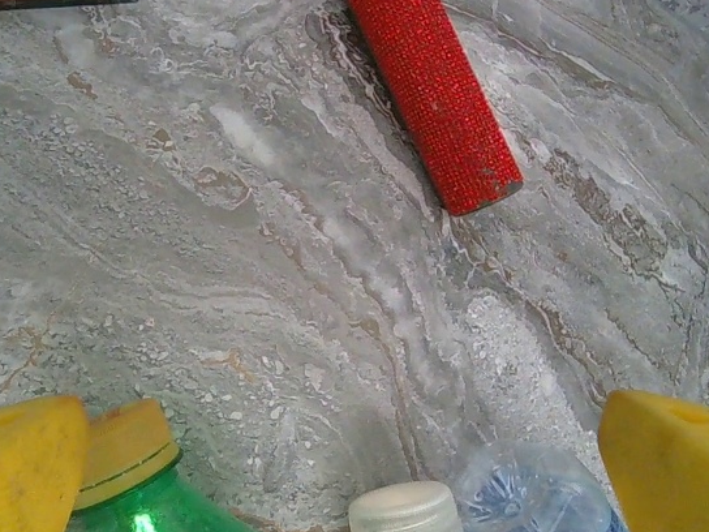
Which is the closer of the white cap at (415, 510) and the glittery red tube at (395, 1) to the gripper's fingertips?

The white cap

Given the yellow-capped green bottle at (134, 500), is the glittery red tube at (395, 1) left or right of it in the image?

Right

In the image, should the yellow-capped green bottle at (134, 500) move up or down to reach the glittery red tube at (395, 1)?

Up

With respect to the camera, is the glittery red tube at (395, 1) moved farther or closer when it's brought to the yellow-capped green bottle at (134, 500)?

Closer

